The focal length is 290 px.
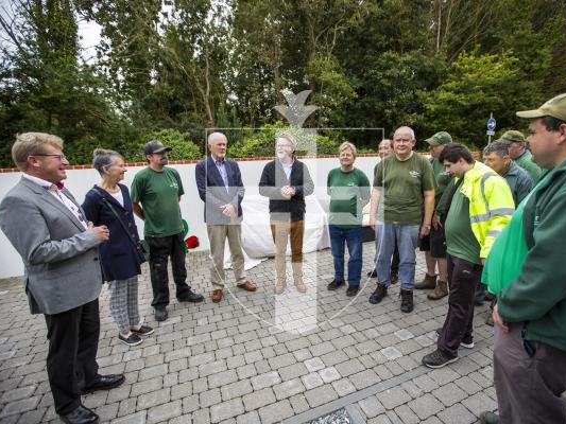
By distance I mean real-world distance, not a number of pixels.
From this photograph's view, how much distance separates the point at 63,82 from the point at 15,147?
653cm

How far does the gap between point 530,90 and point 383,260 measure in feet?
49.6

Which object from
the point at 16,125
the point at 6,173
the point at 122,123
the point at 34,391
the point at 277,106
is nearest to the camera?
the point at 34,391

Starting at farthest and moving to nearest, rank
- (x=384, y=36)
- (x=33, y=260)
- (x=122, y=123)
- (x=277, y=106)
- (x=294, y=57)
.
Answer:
1. (x=384, y=36)
2. (x=294, y=57)
3. (x=122, y=123)
4. (x=277, y=106)
5. (x=33, y=260)

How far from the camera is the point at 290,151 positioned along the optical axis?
3.08 m

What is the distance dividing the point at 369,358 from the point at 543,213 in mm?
1934

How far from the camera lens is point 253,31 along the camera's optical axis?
11.4 m

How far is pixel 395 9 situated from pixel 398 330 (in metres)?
13.6

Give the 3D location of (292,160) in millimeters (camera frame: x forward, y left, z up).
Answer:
(3252, -111, 575)

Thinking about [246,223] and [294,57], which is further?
[294,57]

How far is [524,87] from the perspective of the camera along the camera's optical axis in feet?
41.5

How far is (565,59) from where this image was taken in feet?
50.6

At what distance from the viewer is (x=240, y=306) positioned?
3601 millimetres

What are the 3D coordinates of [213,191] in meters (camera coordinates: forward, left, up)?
(3.45, 0.81, 0.24)

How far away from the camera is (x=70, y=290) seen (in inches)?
77.0

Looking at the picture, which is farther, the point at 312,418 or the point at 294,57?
the point at 294,57

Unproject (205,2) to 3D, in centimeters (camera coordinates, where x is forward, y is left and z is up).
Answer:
(1118, 293, 797)

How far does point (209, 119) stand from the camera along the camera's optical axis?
612 centimetres

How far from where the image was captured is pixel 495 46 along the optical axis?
1419cm

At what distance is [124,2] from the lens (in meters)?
11.0

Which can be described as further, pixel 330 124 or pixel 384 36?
pixel 384 36

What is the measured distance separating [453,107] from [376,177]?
10.6 m

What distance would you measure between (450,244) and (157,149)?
3065mm
